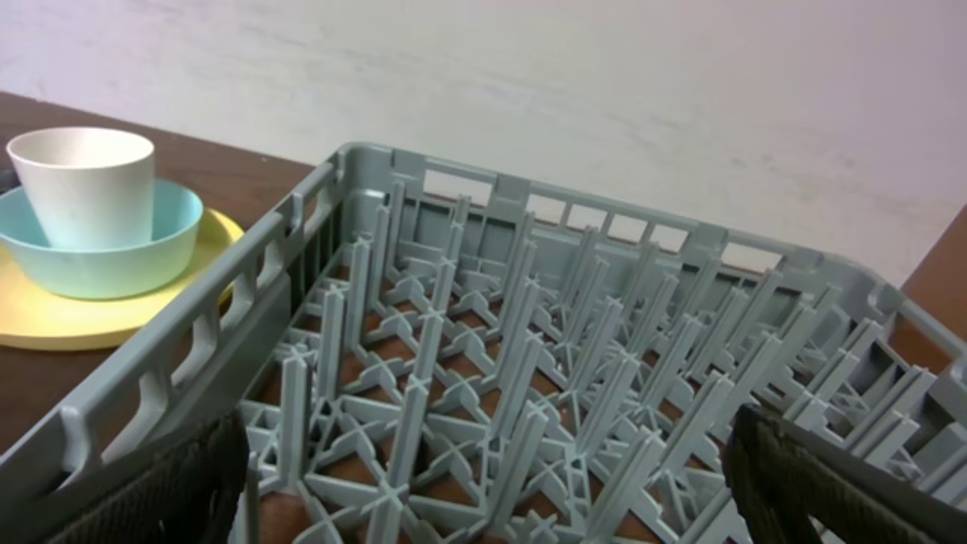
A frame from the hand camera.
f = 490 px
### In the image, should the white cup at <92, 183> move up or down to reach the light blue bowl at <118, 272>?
Down.

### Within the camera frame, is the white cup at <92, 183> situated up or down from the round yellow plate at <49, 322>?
Up.

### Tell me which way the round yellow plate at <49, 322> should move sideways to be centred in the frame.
Right.

